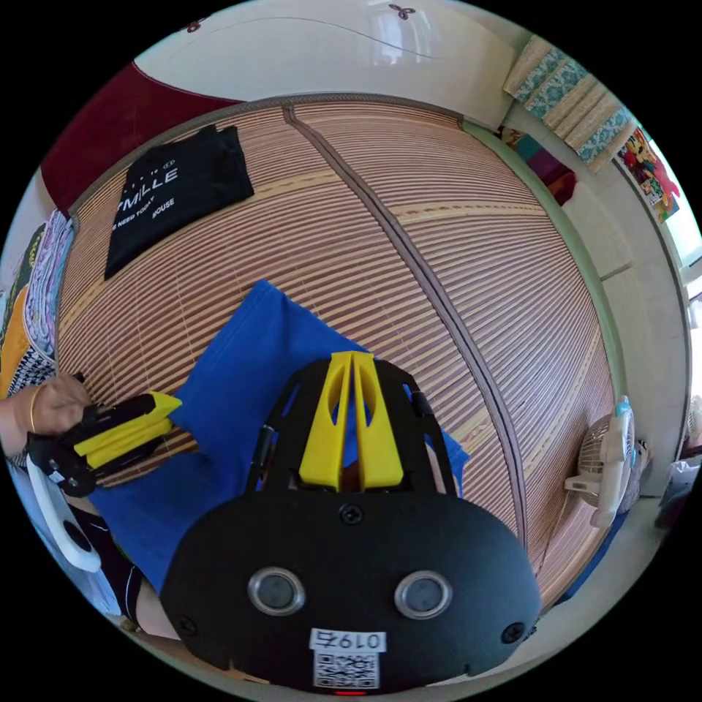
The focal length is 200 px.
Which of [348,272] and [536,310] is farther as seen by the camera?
[536,310]

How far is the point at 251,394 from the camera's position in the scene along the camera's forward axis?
11.50 inches

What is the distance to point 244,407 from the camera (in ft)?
0.936

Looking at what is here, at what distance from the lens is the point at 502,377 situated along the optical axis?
0.391 meters

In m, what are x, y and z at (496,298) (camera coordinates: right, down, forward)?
(0.358, -0.145, 0.434)

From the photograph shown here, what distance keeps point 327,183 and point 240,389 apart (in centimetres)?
52.3

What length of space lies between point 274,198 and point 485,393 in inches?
25.64

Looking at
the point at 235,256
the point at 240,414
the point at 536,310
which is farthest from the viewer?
the point at 536,310

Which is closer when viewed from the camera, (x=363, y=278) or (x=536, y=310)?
(x=363, y=278)

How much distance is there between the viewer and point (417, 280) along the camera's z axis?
400 mm

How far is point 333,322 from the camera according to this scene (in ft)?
1.146

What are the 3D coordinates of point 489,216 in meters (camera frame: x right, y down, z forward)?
(0.451, -0.464, 0.502)

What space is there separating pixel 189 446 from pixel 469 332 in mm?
580

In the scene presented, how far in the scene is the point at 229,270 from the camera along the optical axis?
1.096ft

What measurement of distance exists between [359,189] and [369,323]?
1.243ft

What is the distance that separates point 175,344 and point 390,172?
27.66 inches

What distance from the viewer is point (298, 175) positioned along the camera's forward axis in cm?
41.2

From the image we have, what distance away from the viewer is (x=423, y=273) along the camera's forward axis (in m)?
0.406

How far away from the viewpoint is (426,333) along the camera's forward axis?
1.240ft

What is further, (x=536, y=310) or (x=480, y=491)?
(x=536, y=310)

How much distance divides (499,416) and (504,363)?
0.123 m

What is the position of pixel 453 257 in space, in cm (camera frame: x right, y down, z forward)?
(24.1, -24.0, 43.0)

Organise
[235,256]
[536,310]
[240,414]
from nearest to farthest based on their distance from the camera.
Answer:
[240,414] → [235,256] → [536,310]
